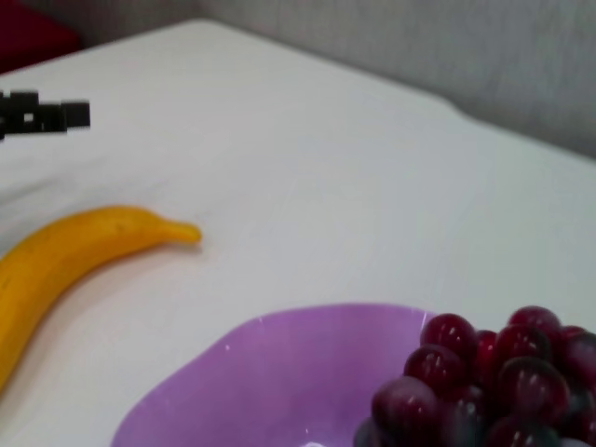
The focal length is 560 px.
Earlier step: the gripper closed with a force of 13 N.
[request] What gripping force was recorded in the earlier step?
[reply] 13 N
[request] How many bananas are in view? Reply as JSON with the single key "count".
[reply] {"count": 1}
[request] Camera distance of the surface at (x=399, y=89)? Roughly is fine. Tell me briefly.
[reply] 635 mm.
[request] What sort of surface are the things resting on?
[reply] They are on a plain, smooth white surface that looks like a tabletop.
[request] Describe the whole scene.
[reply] A yellow banana lies on a white surface at the left, near a purple dish with a wavy rim. A bunch of dark red grapes is at the lower right, over the dish. A dark gripper-like part pokes in from the left edge, and a grey surface fills the background.
